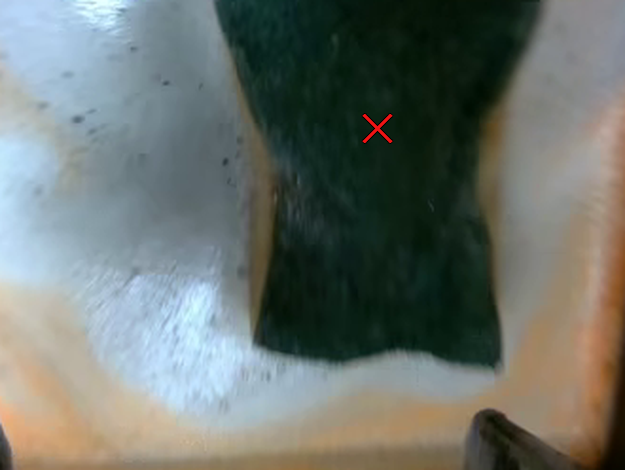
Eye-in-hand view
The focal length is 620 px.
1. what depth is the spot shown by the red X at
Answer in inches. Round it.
4 inches
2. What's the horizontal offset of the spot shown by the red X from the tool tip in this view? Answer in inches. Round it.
1 inch to the right
